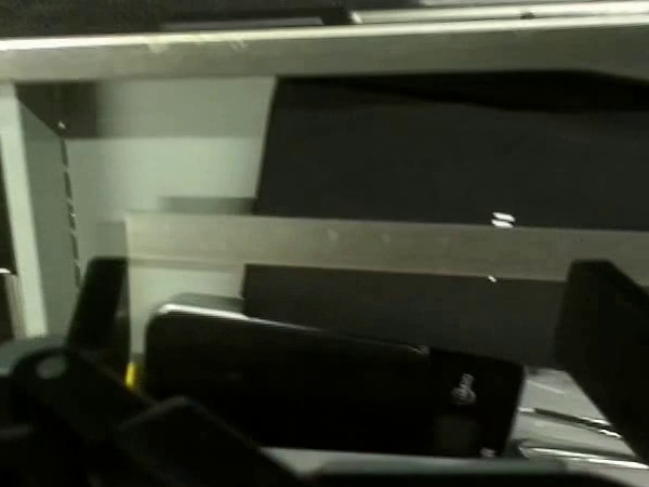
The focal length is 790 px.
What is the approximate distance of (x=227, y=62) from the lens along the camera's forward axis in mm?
321

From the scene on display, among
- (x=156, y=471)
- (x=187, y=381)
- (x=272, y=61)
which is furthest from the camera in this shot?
(x=187, y=381)

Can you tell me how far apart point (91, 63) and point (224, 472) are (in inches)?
10.83

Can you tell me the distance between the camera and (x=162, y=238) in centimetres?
39.0

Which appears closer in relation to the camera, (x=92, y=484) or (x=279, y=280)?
(x=92, y=484)

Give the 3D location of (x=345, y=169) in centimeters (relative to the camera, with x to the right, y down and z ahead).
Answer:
(0.9, -3.4, 37.0)

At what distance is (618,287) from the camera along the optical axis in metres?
0.153

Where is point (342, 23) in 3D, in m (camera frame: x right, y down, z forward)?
(0.007, -0.090, 0.329)

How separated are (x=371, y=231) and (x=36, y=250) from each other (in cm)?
15.9

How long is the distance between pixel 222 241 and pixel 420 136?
0.105 meters

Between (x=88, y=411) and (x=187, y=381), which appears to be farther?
(x=187, y=381)

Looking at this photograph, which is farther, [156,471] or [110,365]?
[110,365]

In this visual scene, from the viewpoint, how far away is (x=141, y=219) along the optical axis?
1.279 feet

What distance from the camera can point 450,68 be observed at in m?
0.329

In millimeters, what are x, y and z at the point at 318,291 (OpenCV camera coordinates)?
(-3, 24, 395)

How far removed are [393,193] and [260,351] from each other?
10.8 cm

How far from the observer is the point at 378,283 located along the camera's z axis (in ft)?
1.286

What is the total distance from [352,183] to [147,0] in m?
0.964

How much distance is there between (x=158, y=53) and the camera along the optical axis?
1.043ft

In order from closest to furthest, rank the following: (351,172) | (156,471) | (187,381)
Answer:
(156,471), (351,172), (187,381)

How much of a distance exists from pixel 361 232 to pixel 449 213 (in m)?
0.040

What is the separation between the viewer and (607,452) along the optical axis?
1.417 ft

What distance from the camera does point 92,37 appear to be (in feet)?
1.059
